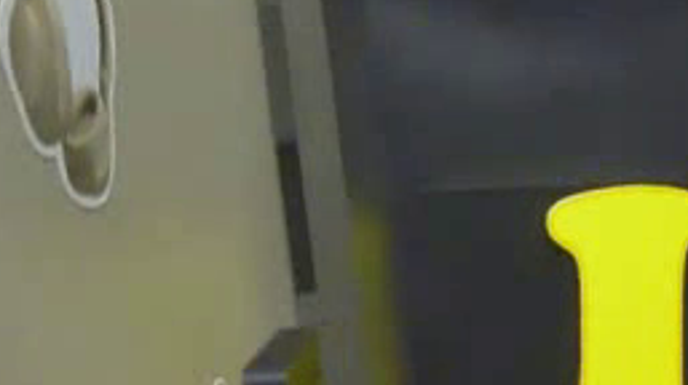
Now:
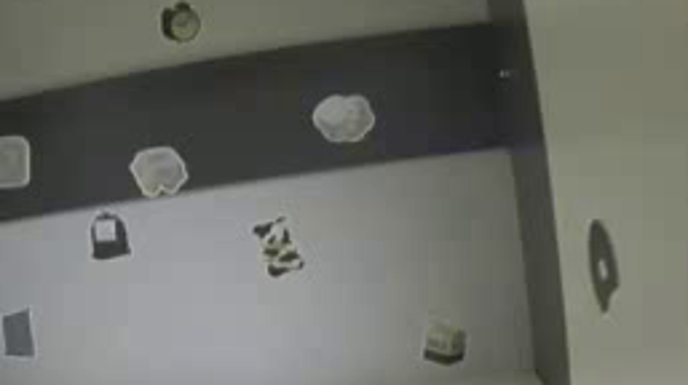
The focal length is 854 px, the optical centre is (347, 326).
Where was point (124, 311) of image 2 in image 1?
out of view
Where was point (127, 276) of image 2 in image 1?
out of view
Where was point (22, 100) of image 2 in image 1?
out of view
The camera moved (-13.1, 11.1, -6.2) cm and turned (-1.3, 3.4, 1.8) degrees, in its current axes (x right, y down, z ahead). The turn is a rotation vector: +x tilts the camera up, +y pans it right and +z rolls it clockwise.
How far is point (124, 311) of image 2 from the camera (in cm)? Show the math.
Match in image 1: out of view, so can't triangulate
Estimated depth: about 71.5 cm
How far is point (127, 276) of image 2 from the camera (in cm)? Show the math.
Match in image 1: out of view, so can't triangulate
Estimated depth: about 71.0 cm
